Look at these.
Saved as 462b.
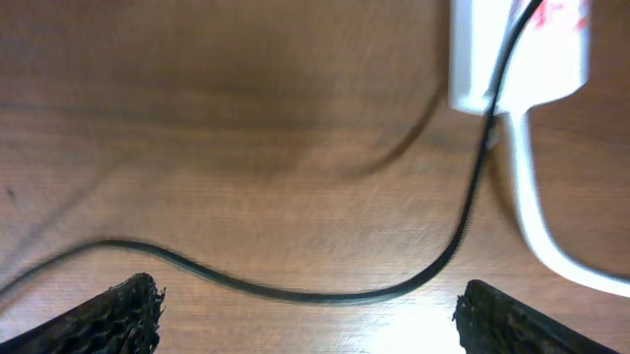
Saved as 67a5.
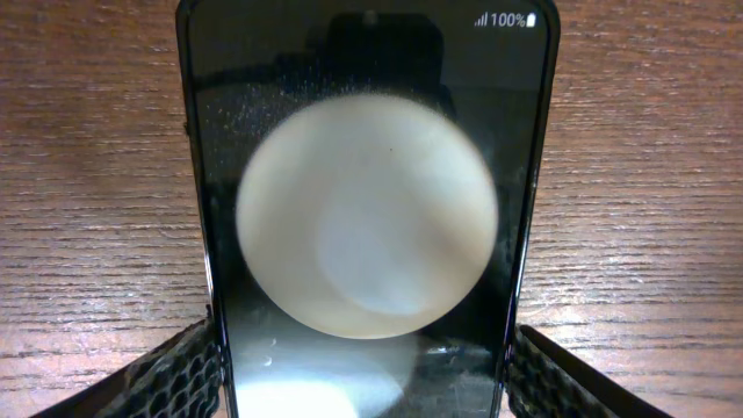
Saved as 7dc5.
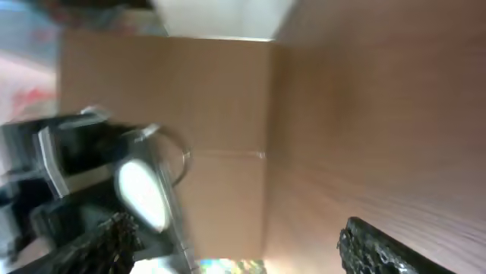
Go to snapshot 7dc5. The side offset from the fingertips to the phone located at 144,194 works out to 0.07 m to the left.
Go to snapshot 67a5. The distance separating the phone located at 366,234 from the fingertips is 0.03 m.
